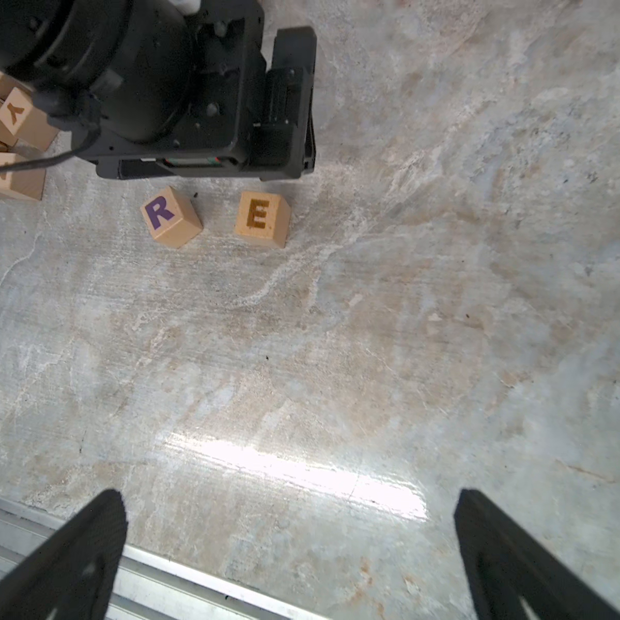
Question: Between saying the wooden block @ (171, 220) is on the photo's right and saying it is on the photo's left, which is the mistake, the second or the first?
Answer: the first

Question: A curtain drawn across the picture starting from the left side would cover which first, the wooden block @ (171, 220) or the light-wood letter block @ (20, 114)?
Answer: the light-wood letter block

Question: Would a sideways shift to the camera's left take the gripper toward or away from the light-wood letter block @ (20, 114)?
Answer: toward

